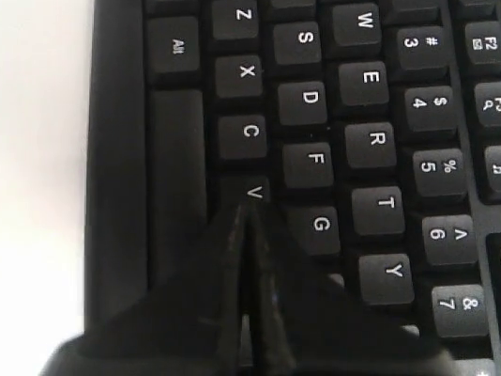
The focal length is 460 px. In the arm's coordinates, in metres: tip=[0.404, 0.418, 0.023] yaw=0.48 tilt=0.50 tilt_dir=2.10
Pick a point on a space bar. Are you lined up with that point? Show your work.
Space bar: pixel (176, 179)
Spot straight below the gripper: (247, 255)
Error right in the image ≈ -0.021 m
Error up in the image ≈ 0.021 m
Image right, in the arm's axes = (cos(yaw), sin(yaw)) = (cos(0.48), sin(0.48)) = (0.887, 0.462)
Image up, in the arm's axes = (-sin(yaw), cos(yaw)) = (-0.462, 0.887)
Move = error right × image right + error up × image up = -0.021 × (0.887, 0.462) + 0.021 × (-0.462, 0.887) = (-0.028, 0.009) m
Target = tip + move = (0.404, 0.418) + (-0.028, 0.009) = (0.376, 0.427) m
Distance to move = √((-0.028)² + 0.009²) = 0.029 m
Lined up (within 0.02 m)? 0.029 ≥ 0.02, so no
